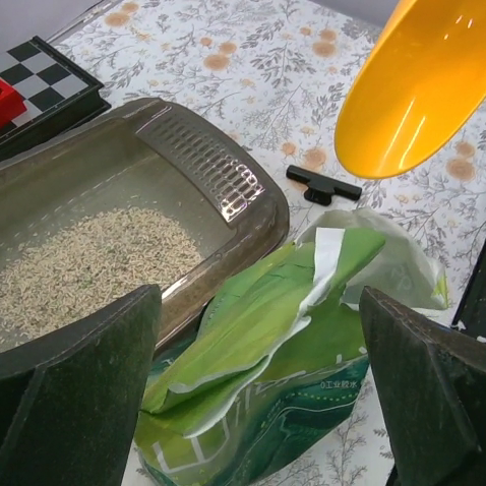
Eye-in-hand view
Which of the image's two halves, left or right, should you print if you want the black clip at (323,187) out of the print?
left

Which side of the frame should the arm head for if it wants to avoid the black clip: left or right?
left

